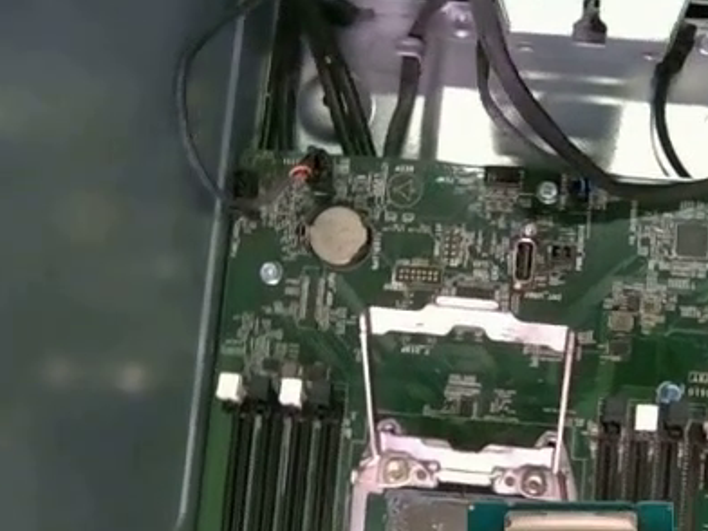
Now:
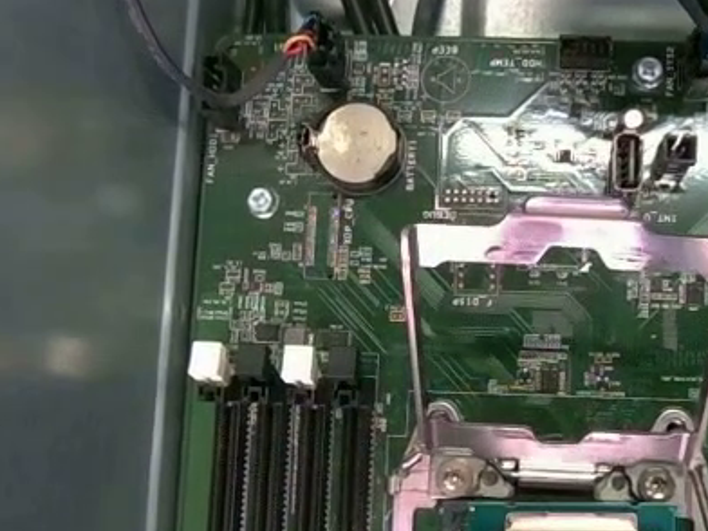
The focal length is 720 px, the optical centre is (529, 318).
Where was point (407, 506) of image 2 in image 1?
[363, 491]
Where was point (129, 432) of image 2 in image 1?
[173, 432]
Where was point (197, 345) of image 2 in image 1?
[222, 375]
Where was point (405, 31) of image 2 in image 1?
[379, 145]
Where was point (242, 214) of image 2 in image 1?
[256, 280]
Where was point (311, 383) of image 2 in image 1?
[299, 405]
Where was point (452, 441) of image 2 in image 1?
[395, 447]
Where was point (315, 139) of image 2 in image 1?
[309, 232]
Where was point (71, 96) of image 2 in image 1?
[150, 215]
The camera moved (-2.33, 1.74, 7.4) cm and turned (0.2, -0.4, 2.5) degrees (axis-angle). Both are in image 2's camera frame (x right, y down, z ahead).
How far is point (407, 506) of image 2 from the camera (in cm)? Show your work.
Match in image 1: (363, 491)
Lens distortion: small
Corrected for the turn = (363, 491) rotated by (-0.2, 0.4, -2.5) degrees = (376, 500)
Parallax in x = 376 − 407 = -31 px
Pixels from centre = 376 − 529 = -153 px
Depth = (focal length × move right − pixels from centre × move ahead) ÷ parallax = (720 × (-2.33) − (-153) × 7.4) ÷ (-31) = (-1677.6 − (-1132.2)) ÷ (-31) = -545.4 ÷ (-31) = 17.6 cm
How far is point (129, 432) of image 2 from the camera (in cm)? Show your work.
Match in image 1: (173, 432)
Lens distortion: small
Corrected for the turn = (173, 432) rotated by (-0.2, 0.4, -2.5) degrees = (184, 449)
Parallax in x = 184 − 129 = 55 px
Pixels from centre = 184 − 529 = -345 px
Depth = (focal length × move right − pixels from centre × move ahead) ÷ parallax = (720 × (-2.33) − (-345) × 7.4) ÷ 55 = (-1677.6 − (-2553)) ÷ 55 = 875.4 ÷ 55 = 15.9 cm
